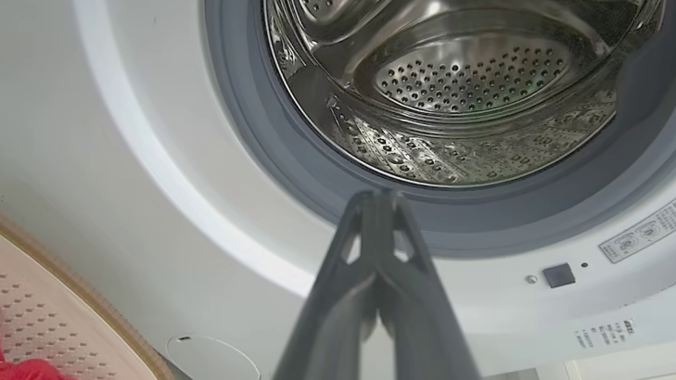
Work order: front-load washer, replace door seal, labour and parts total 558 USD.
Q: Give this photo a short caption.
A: Gripper facing an open washing machine
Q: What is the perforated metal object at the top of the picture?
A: A washing machine drum
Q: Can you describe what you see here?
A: A grey gripper points at the open front of a white washing machine with a shiny metal drum, and part of a pale pink perforated basket with something red in it shows at the lower left.
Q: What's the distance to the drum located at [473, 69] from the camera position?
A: 0.677 m.
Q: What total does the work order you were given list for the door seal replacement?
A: 558 USD
